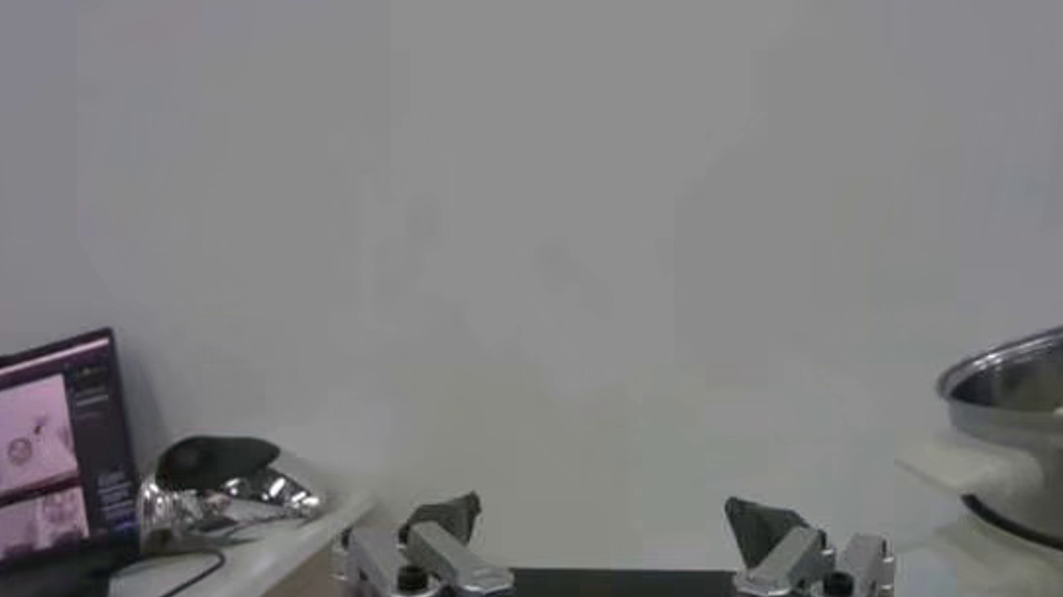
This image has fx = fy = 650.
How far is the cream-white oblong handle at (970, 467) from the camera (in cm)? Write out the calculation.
Real size ≈ 7.2 cm
Edges: (911, 450), (1039, 487)
Size in pixels = √((1039 − 911)² + (487 − 450)²) = 133 px
Depth = focal length × real size / size in pixels = 650 × 7.2 / 133 = 35.2 cm
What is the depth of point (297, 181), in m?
0.707
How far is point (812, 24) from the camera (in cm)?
64.8
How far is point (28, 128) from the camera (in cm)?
73.1
